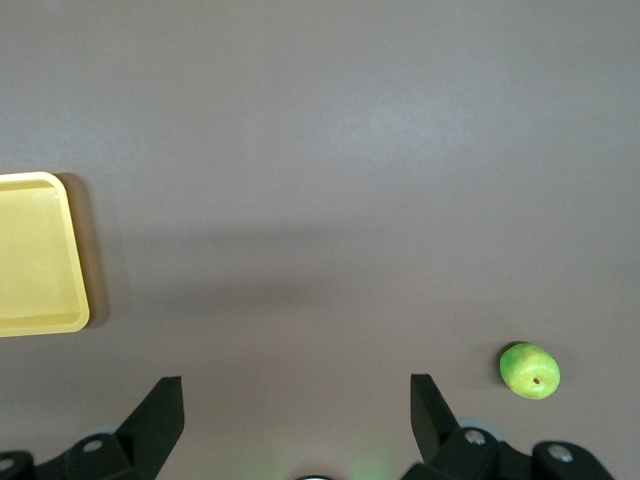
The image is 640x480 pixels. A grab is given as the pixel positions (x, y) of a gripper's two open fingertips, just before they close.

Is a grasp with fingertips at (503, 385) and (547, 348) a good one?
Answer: Yes

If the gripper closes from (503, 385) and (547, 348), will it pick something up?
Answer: Yes

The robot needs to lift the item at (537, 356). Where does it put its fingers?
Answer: [[504, 386], [550, 351]]

